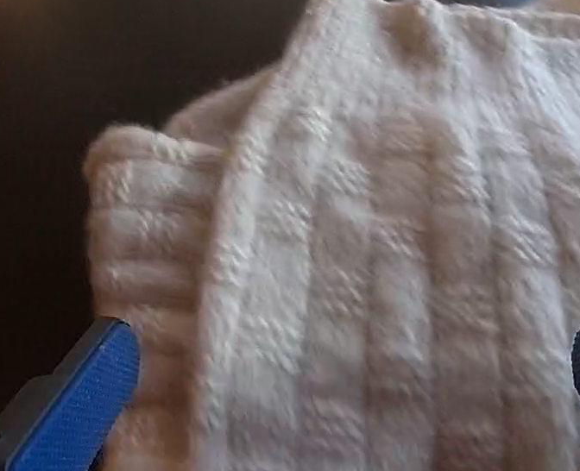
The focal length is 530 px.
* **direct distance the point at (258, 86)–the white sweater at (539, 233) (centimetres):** 10.6
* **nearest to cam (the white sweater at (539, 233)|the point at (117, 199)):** white sweater at (539, 233)
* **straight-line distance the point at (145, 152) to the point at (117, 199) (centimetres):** 1.8
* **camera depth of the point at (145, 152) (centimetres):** 16.4
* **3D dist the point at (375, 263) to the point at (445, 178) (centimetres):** 3.2
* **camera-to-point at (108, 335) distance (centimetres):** 10.5
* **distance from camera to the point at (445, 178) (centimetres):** 14.5
